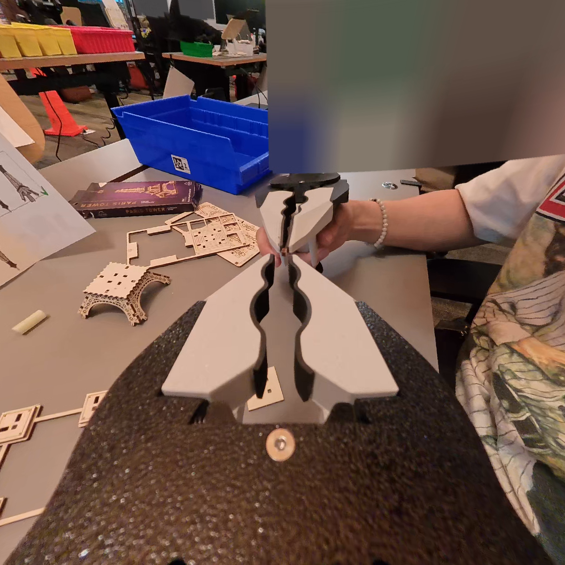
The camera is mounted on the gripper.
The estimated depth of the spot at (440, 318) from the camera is one hundred seventeen centimetres.
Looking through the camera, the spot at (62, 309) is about twenty-six centimetres away.
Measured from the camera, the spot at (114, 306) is twenty-seven centimetres away.
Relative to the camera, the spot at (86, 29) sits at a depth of one hundred thirty-seven centimetres.
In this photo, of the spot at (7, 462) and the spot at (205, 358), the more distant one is the spot at (7, 462).
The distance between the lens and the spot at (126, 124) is forty-six centimetres.
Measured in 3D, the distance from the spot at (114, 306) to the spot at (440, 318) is one hundred thirty-three centimetres.
